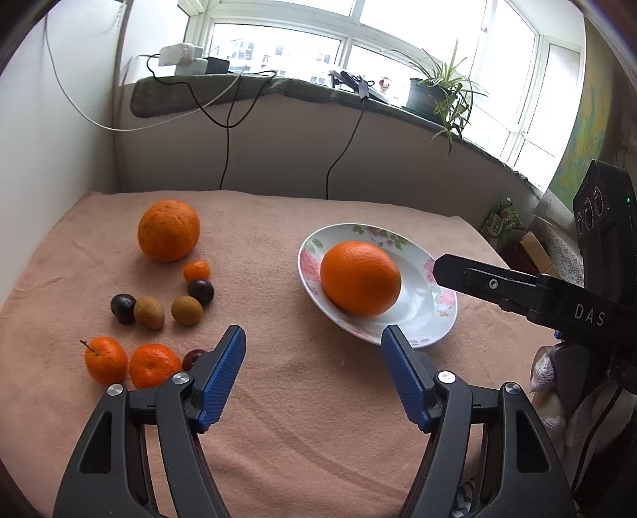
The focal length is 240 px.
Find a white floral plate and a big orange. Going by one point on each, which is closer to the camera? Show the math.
White floral plate: at (425, 308), depth: about 24.4 cm
Big orange: at (359, 275), depth: about 19.5 cm
Compare the depths: 19.5 < 24.4
Closer to the camera: big orange
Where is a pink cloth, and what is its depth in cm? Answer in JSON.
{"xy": [313, 434], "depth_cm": 14.1}
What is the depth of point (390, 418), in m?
0.158
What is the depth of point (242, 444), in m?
0.124
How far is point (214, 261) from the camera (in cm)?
24.9
